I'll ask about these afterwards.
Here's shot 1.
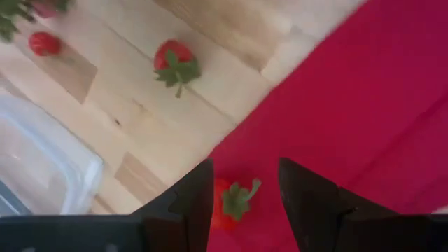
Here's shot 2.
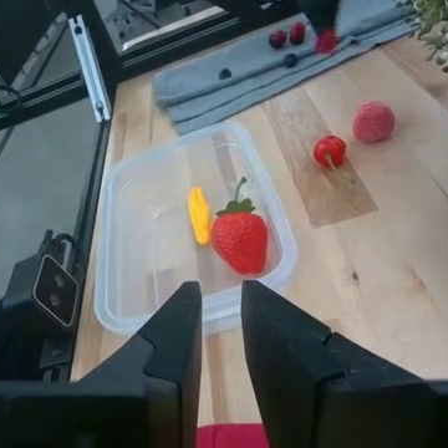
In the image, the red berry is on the right.
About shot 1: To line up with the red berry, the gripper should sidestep left.
